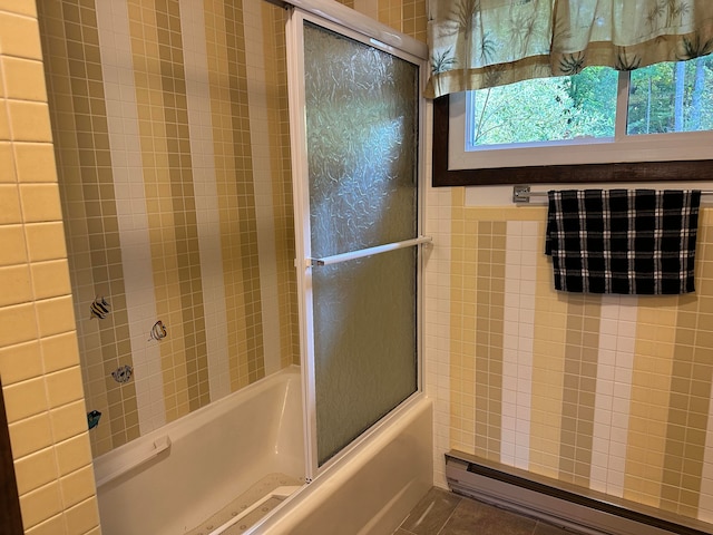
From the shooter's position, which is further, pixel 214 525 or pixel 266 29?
pixel 266 29

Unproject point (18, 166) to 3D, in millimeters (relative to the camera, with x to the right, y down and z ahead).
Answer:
(-543, -162, 779)

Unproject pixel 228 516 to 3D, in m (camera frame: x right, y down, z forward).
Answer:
(-0.53, 1.04, 2.02)

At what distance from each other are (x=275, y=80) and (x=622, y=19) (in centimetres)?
155

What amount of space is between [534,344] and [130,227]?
5.35 feet

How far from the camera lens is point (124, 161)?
1.81m

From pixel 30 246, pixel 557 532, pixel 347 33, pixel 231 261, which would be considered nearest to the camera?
pixel 30 246

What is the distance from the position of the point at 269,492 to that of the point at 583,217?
174 centimetres

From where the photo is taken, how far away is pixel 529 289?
190 centimetres

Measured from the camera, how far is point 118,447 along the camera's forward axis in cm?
183

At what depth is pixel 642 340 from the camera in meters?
1.72

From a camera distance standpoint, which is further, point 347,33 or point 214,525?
point 214,525

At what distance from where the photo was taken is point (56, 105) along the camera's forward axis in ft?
5.23

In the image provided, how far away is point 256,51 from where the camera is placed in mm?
2336

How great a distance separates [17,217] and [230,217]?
146 cm

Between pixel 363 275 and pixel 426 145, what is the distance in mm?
660

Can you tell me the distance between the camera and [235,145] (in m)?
2.25

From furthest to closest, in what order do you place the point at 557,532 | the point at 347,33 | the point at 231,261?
1. the point at 231,261
2. the point at 557,532
3. the point at 347,33

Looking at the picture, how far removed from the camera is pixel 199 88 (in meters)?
2.07

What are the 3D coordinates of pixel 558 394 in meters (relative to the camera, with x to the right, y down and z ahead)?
(0.80, 0.50, 1.91)

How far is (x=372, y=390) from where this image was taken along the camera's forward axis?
1.92m

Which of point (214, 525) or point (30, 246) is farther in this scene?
point (214, 525)

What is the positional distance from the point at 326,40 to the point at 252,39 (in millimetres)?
984
